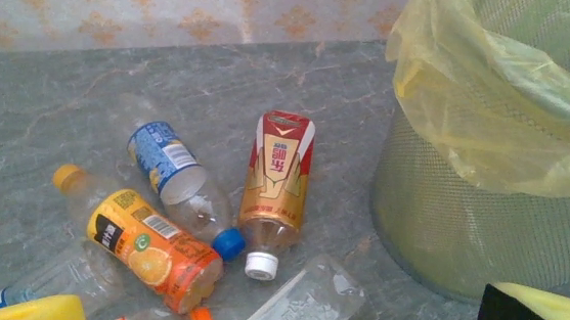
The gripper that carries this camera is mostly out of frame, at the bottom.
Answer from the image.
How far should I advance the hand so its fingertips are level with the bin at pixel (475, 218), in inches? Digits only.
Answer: 7.0
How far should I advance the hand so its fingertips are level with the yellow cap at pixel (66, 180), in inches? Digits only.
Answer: 11.7
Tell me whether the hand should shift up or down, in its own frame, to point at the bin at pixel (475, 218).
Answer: down
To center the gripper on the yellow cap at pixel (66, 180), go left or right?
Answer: left
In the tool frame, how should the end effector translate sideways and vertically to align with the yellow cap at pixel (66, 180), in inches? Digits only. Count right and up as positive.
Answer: -8.9, -5.3
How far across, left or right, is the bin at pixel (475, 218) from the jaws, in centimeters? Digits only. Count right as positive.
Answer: +14.3
